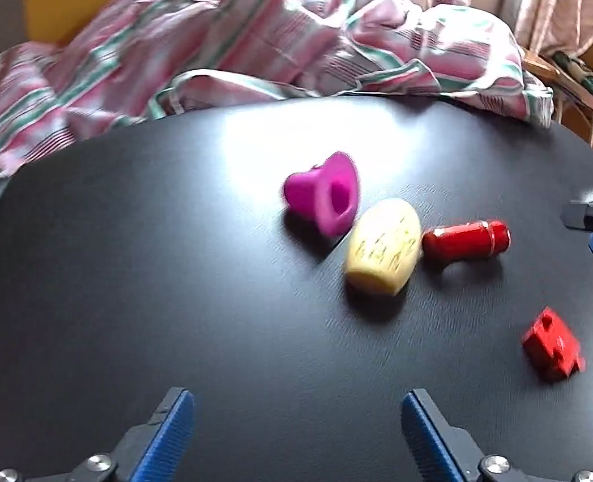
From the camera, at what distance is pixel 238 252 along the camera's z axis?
22.1 cm

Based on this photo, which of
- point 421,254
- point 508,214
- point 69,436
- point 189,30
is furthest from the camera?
point 189,30

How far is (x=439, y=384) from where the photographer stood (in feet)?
0.55

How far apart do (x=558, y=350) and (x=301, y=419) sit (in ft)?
0.54

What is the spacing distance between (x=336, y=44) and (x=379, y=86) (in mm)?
95

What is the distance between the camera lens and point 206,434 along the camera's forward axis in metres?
0.14

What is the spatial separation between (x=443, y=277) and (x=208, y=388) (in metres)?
0.16

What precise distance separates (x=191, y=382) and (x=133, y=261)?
9.6 centimetres

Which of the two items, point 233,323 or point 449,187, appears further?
point 449,187

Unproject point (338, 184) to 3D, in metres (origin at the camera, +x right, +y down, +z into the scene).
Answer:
(0.028, -0.038, 0.232)

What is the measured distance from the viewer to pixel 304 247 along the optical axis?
8.97 inches

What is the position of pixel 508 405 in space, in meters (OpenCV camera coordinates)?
(0.124, 0.090, 0.158)

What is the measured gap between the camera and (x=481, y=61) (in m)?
0.40

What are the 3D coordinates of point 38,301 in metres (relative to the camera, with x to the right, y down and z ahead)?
(-0.177, 0.033, 0.189)

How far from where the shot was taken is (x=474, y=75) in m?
0.41

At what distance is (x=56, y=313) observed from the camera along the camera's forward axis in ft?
0.60

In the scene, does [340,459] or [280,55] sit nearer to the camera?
[340,459]

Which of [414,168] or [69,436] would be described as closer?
[69,436]

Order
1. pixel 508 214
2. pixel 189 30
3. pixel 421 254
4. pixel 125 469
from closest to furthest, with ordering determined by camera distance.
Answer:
pixel 125 469 → pixel 421 254 → pixel 508 214 → pixel 189 30

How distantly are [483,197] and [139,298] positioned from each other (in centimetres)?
29.1

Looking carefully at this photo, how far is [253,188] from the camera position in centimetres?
26.5

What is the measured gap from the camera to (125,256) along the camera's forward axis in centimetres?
21.7

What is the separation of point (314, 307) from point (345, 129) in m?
0.21
